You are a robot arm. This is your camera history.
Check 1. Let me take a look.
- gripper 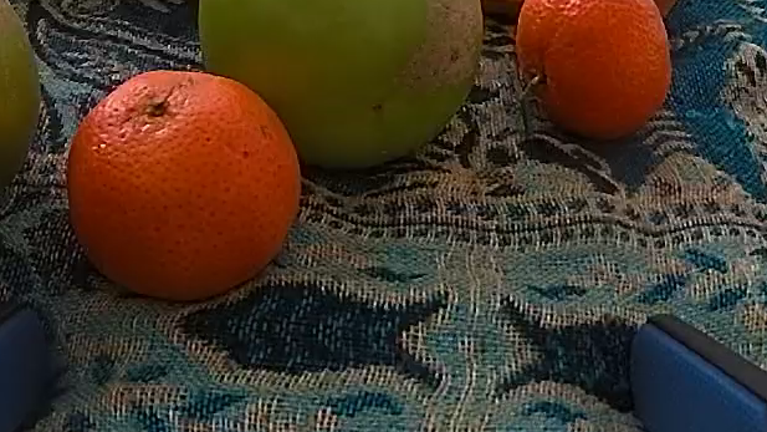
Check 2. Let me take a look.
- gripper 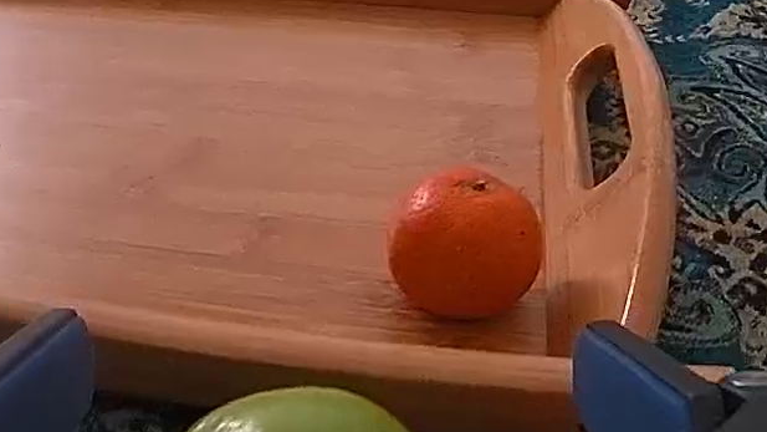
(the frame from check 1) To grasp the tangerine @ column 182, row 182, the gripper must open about 4.0 cm.
